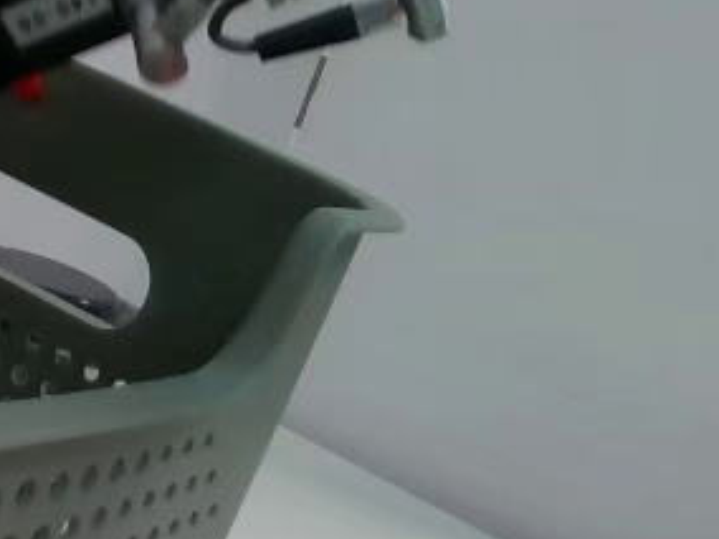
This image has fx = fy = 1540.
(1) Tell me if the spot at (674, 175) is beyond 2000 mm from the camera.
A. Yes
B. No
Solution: B
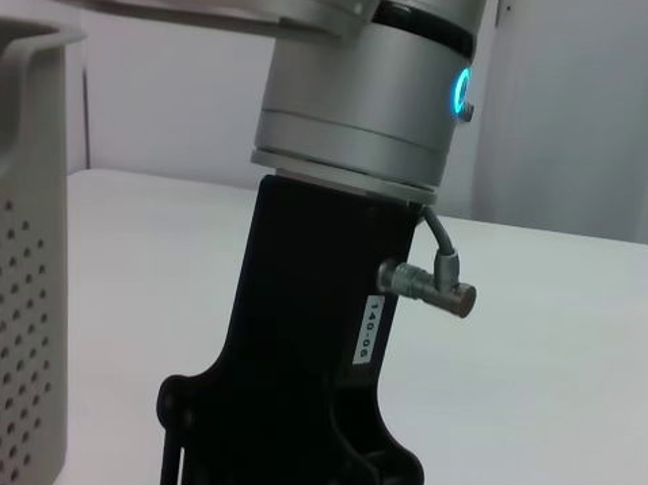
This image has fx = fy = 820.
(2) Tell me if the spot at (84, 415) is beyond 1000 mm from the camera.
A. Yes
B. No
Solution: B
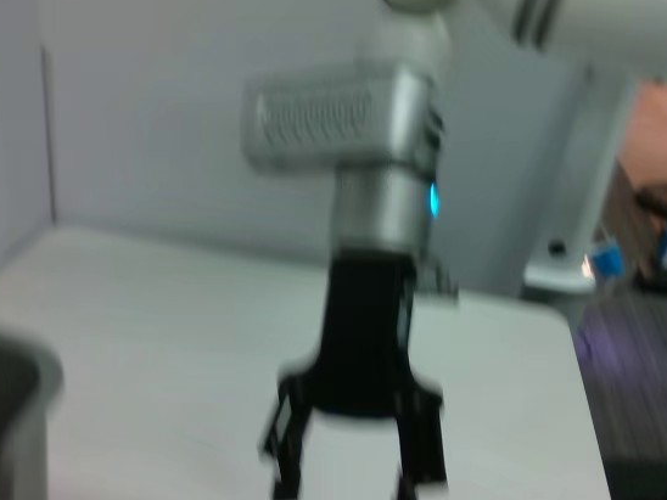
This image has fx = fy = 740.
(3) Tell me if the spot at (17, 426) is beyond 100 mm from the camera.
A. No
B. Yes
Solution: B
